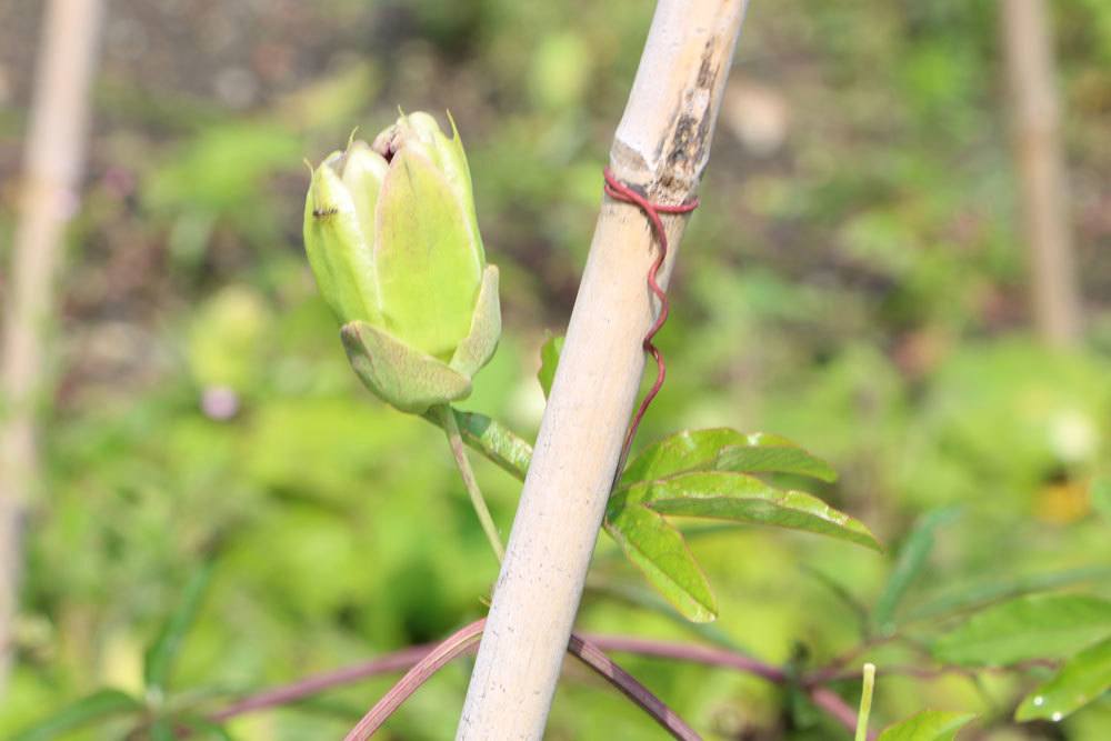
I want to know how far the spot at (341, 243) is from the camera.
~267 millimetres

what depth is the bud petal near (426, 258) at
~268 millimetres

Has the passion flower bud near (404, 262) got more than 460 millimetres of space between it and the camera? Write 1 for yes and 0 for no.
0

If you stretched a string from the green leaf near (751, 504) straight to the bud petal near (426, 258), how long would it be?
~57 millimetres

